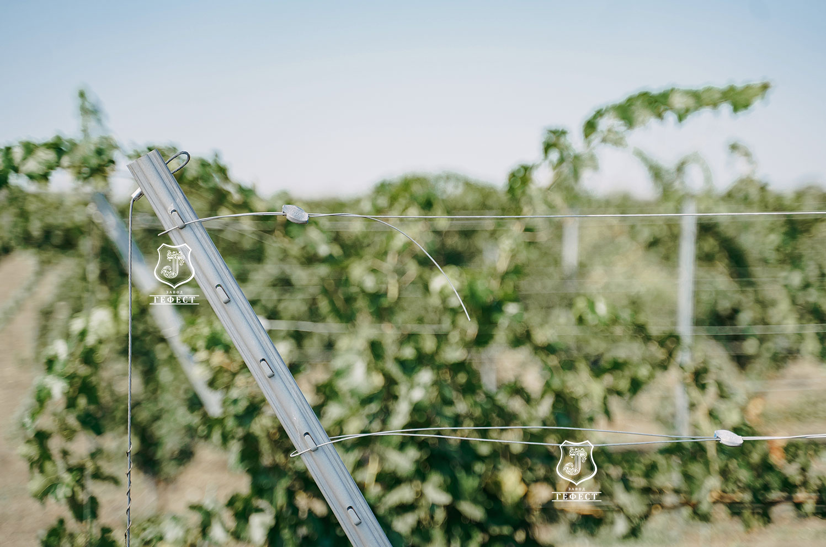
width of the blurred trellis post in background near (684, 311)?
It measures about 6.3 centimetres.
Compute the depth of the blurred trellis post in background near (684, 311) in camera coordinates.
Around 219.9 centimetres.
